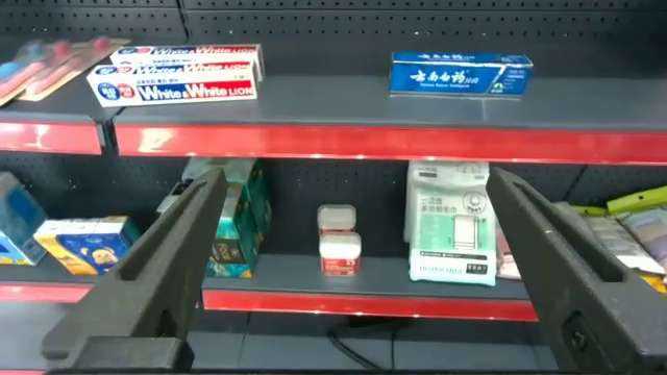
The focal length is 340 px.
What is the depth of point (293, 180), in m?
0.84
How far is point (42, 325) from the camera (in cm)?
109.7
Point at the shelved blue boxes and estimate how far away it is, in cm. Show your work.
Pixel: (462, 75)
Edges: (390, 71), (528, 77)
Apparent span = sqrt((528 - 390)**2 + (77 - 71)**2) = 138 px
Real span ~ 18.0 cm
Depth = focal length * real span / apparent span = 340 * 18.0 / 138 = 44.3 cm
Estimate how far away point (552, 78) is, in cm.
48.7
